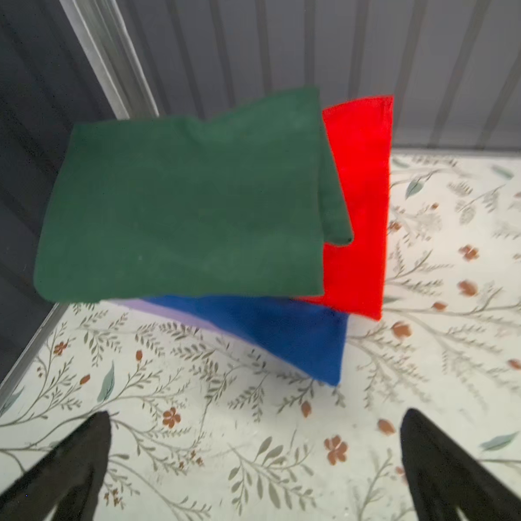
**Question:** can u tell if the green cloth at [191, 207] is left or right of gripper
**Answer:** Left

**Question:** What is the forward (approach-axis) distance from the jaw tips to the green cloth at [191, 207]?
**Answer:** 0.170 meters

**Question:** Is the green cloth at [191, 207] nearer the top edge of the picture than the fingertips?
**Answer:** Yes

